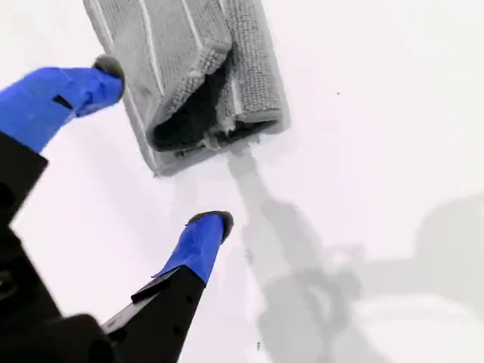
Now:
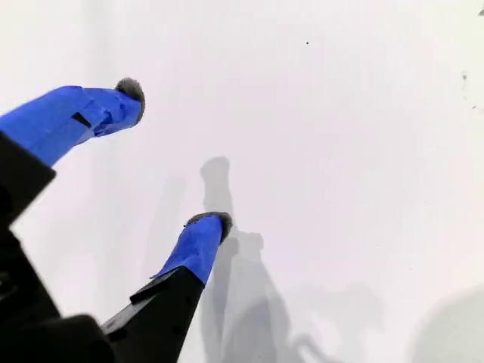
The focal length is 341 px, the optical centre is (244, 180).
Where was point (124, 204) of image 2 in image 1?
[224, 268]
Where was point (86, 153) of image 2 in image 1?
[166, 237]
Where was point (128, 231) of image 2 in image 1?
[236, 289]
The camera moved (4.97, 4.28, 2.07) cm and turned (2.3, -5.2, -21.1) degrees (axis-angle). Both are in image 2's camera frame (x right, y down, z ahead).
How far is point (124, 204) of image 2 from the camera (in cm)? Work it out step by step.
In image 1: (224, 268)
Lens distortion: small
Corrected for the turn = (224, 268) rotated by (-2.3, 5.2, 21.1) degrees = (221, 274)
Parallax in x = 221 − 124 = 97 px
Pixels from centre = 221 − 244 = -23 px
Depth = (focal length × move right − pixels from centre × move ahead) / parallax = (341 × 4.97 − (-23) × 2.07) / 97 = (1694.77 − (-47.61)) / 97 = 1742.38 / 97 = 18.0 cm
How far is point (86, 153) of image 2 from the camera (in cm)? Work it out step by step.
In image 1: (166, 237)
Lens distortion: small
Corrected for the turn = (166, 237) rotated by (-2.3, 5.2, 21.1) degrees = (180, 224)
Parallax in x = 180 − 86 = 94 px
Pixels from centre = 180 − 244 = -64 px
Depth = (focal length × move right − pixels from centre × move ahead) / parallax = (341 × 4.97 − (-64) × 2.07) / 94 = (1694.77 − (-132.48)) / 94 = 1827.25 / 94 = 19.4 cm
